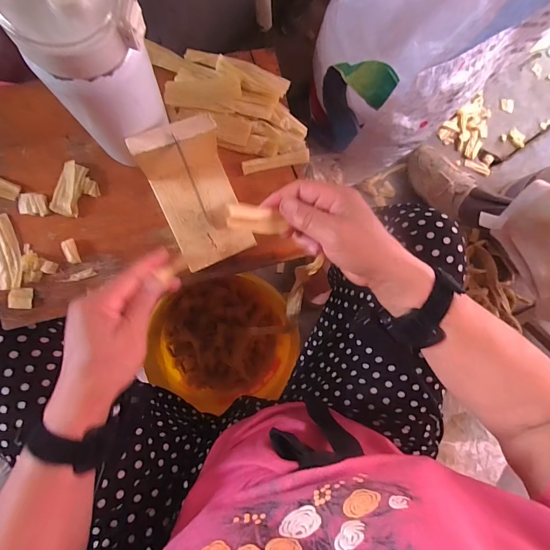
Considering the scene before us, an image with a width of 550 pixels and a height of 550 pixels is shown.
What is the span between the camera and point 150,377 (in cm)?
61.7

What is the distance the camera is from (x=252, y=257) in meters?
0.379

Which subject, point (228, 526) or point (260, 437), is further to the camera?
point (260, 437)

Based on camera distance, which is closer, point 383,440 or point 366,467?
point 366,467

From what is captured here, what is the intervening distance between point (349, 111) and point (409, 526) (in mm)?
607

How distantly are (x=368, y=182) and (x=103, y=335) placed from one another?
736 mm

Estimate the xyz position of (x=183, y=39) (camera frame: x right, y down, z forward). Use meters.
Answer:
(-0.188, -0.483, 0.699)

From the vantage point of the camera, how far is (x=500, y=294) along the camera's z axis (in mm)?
862

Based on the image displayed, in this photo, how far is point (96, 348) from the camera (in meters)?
0.259

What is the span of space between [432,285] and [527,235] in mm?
409

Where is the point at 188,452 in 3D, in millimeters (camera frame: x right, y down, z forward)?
(-102, 209, 402)

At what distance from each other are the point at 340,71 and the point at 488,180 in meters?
0.634

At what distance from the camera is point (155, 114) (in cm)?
30.7

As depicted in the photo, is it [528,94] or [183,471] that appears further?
[528,94]

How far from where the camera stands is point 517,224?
577 millimetres

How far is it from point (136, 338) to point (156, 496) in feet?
0.663

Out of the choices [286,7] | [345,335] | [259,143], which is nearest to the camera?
[259,143]

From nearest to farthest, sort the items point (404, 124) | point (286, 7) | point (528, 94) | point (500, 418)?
1. point (500, 418)
2. point (404, 124)
3. point (286, 7)
4. point (528, 94)

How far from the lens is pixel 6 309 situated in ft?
1.116

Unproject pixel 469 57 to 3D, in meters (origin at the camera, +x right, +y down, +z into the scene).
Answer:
(0.295, -0.332, 0.520)

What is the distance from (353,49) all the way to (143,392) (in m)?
0.550

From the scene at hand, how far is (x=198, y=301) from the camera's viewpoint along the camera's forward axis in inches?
26.42

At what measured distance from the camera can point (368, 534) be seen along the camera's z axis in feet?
0.668
